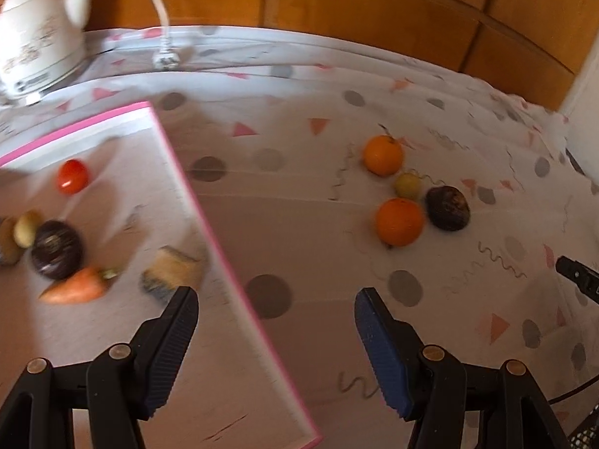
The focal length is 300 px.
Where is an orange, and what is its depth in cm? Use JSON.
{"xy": [399, 218], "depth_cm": 20.9}
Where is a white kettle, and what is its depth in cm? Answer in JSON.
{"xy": [60, 16], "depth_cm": 25.8}
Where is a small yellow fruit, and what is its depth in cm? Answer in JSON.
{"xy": [407, 185], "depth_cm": 25.3}
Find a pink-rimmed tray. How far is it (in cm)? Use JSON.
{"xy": [235, 418], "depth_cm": 13.5}
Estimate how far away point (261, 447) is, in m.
0.126
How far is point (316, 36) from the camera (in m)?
0.417
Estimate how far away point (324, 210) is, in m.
0.238
